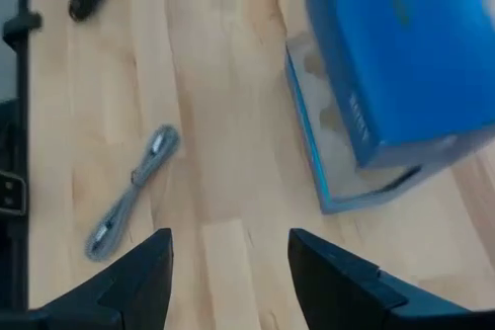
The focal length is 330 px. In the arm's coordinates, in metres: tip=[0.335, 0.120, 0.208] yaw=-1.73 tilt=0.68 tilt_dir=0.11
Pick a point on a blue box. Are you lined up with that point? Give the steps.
Blue box: pixel (432, 96)
Going straight down, the gripper lands at: (262, 268)
Offset right in the picture ≈ 0.082 m
Offset up in the picture ≈ 0.063 m
Picture right, in the arm's axes = (cos(yaw), sin(yaw)) = (cos(-1.73), sin(-1.73)) = (-0.159, -0.987)
Picture up, in the arm's axes = (-sin(yaw), cos(yaw)) = (0.987, -0.159)
Move = offset right × picture right + offset up × picture up = 0.082 × (-0.159, -0.987) + 0.063 × (0.987, -0.159) = (0.049, -0.091) m
Goal = tip + move = (0.335, 0.120) + (0.049, -0.091) = (0.384, 0.029) m
Distance to move = √(0.049² + (-0.091)²) = 0.103 m
Lined up (within 0.02 m)? 0.103 ≥ 0.02, so no
